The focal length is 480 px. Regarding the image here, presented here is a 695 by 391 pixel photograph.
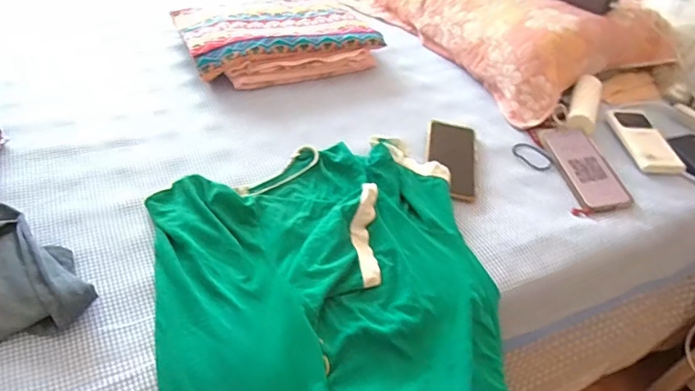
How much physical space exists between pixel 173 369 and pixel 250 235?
185 millimetres

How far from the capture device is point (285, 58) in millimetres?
843

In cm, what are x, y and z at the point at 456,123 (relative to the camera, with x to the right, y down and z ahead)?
(18.5, -12.1, 82.9)

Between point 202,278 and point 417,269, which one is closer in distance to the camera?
point 202,278

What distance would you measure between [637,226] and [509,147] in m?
0.21

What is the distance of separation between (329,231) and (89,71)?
55.0 centimetres

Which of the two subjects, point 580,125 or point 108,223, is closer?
point 108,223

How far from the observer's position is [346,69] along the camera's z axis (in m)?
0.90

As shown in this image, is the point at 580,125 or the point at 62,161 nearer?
the point at 62,161

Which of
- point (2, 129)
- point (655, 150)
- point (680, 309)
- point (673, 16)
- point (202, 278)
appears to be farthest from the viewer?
point (673, 16)

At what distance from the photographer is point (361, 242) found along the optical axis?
0.60m

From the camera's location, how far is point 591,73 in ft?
3.01

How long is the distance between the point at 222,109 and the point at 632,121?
689mm

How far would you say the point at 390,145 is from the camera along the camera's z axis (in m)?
0.72

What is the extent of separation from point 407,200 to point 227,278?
10.50 inches

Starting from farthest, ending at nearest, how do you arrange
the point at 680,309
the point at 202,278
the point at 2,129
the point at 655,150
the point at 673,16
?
the point at 673,16 > the point at 680,309 > the point at 655,150 > the point at 2,129 > the point at 202,278

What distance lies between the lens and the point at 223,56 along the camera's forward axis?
79.8 centimetres

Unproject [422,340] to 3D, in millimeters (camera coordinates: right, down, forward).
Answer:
(83, 161, 527)

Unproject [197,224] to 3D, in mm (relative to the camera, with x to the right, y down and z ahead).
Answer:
(-183, 36, 576)

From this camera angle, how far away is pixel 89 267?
1.729 feet

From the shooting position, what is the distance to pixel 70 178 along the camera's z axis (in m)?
0.61

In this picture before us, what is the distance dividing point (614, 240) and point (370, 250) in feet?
1.16

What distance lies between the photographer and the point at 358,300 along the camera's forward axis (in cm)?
53.9
